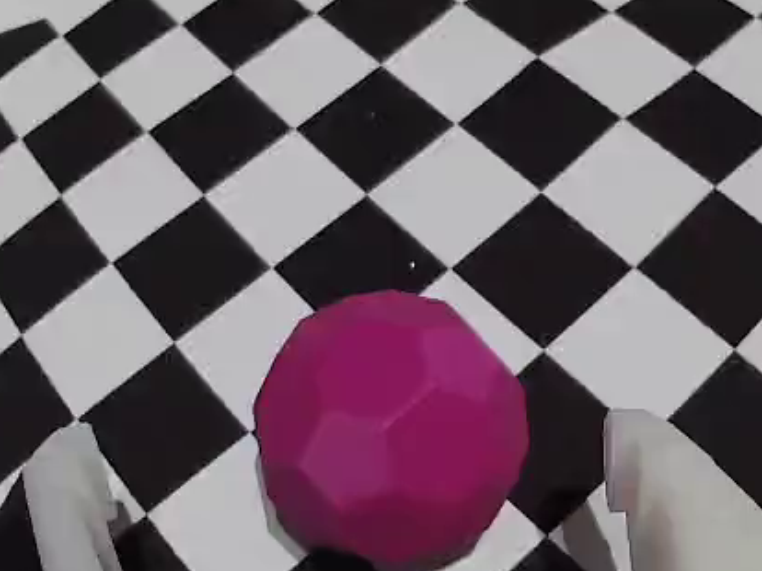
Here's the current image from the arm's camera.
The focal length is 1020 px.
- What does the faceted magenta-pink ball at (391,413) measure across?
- 32 mm
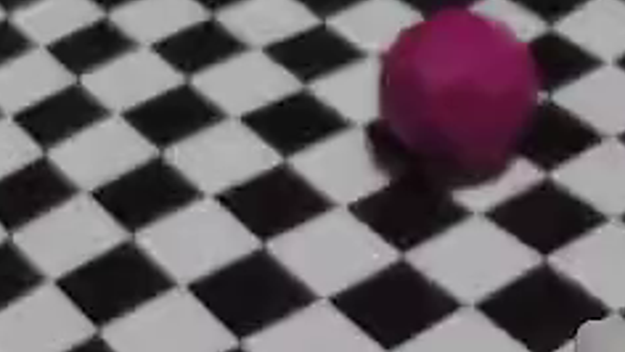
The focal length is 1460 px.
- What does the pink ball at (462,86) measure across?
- 32 mm
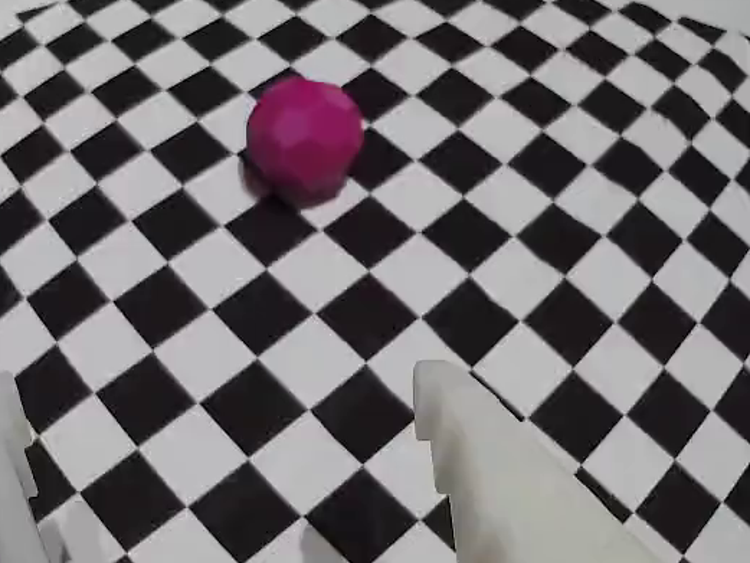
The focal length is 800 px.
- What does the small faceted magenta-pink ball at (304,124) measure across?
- 31 mm
